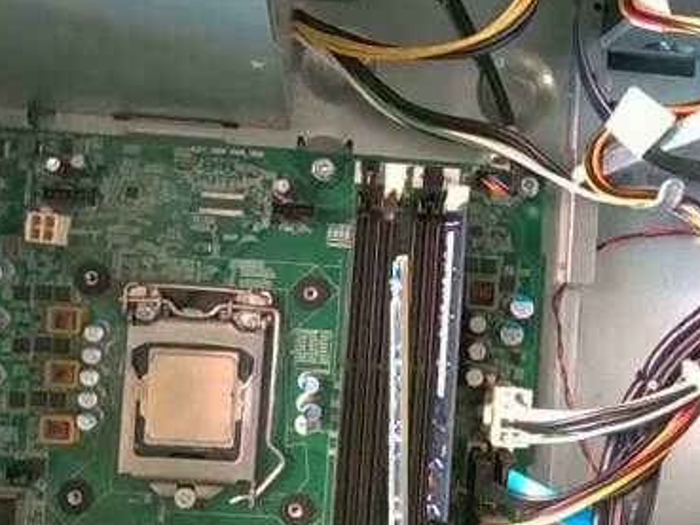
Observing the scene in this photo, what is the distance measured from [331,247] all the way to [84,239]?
85 millimetres

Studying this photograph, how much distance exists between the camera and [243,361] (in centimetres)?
25.5

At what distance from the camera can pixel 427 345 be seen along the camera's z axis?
256 millimetres

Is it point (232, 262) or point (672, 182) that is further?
point (232, 262)

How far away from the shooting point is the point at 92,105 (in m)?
0.257

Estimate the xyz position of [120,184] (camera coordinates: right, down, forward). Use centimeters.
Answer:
(-7.9, -2.7, 26.1)

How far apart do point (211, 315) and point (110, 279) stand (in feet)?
0.121

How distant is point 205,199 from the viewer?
262 mm

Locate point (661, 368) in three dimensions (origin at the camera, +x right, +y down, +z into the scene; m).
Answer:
(0.093, 0.032, 0.222)

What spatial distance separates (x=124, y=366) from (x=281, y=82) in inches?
4.39

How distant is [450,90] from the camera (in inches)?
11.00

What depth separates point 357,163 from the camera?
0.265 m

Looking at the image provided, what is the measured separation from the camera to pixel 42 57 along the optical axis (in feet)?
0.674

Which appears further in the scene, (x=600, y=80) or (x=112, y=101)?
(x=600, y=80)

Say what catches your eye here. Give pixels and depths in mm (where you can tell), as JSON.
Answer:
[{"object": "processor", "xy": [196, 402], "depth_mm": 253}, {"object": "cable bundles", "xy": [699, 402]}]

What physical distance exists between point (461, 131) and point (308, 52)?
0.064 meters

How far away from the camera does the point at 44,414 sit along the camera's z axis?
254 millimetres

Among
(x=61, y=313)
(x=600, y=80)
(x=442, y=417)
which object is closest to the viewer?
(x=442, y=417)
